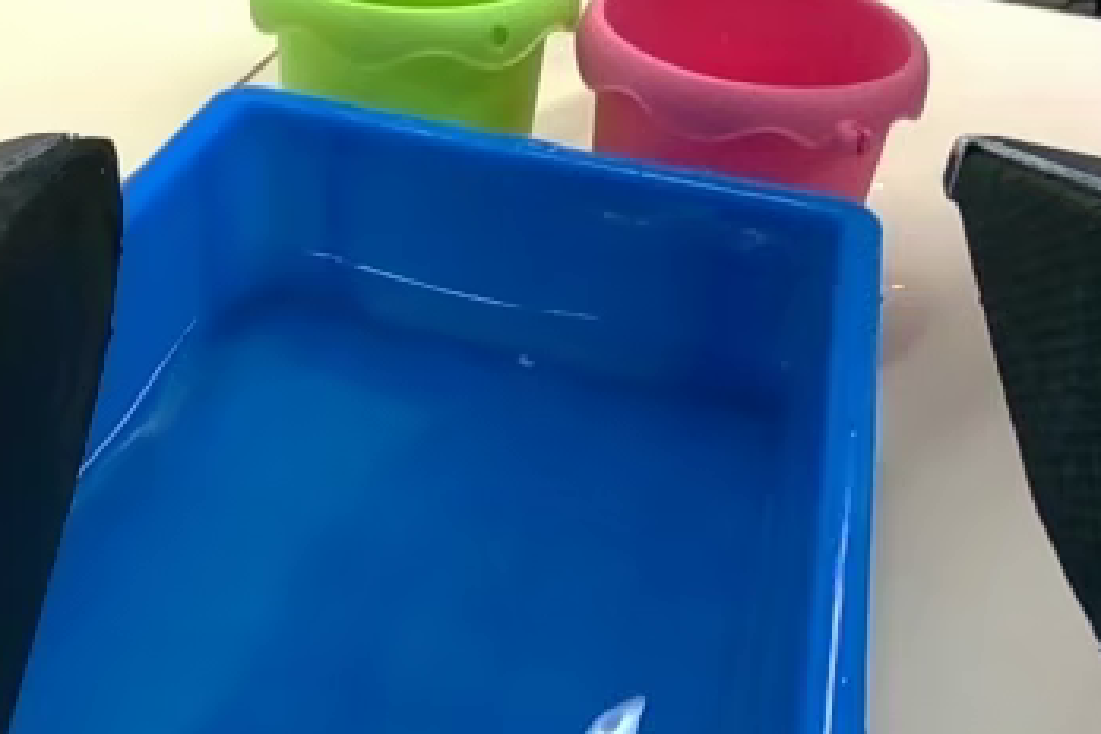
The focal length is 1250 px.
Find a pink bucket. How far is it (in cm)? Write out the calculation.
Pixel: (681, 99)
Edge pixels: (576, 38), (922, 103)
Apparent size = √((922 - 576)² + (103 - 38)²) = 352 px
True size ≈ 10.9 cm
Distance = focal length × true size / apparent size = 1250 × 10.9 / 352 = 38.7 cm
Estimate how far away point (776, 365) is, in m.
0.35
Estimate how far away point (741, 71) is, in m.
0.46
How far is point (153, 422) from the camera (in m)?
0.35
